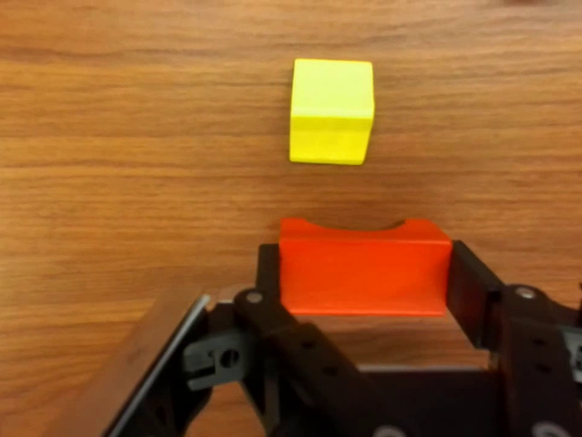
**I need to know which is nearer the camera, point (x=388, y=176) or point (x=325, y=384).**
Point (x=325, y=384).

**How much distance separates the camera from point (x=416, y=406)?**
8.5 centimetres.

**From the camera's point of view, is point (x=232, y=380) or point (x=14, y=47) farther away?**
Point (x=14, y=47).

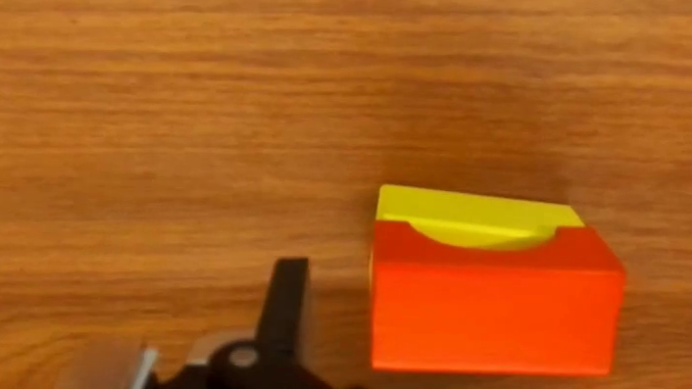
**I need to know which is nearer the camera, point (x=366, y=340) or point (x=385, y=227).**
Point (x=385, y=227).

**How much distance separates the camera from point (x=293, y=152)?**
22.9 centimetres.

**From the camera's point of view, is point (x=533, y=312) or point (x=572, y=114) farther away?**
Point (x=572, y=114).

